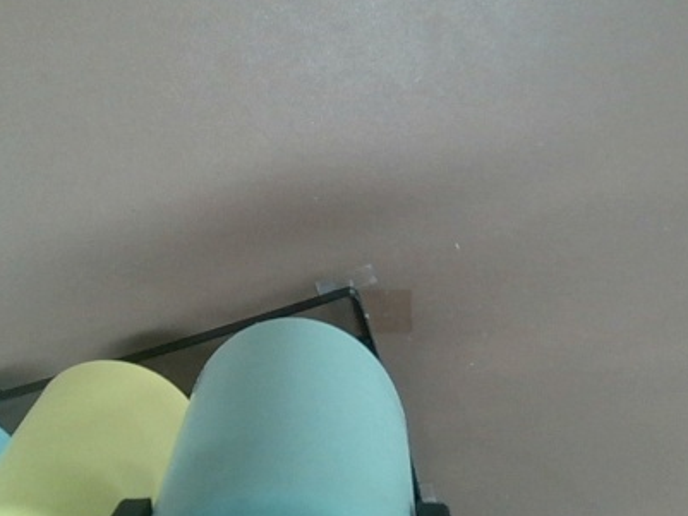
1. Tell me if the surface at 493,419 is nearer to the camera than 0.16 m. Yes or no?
no
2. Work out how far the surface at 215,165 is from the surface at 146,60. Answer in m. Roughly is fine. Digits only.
0.06
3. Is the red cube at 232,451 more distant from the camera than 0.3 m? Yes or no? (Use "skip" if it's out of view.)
skip
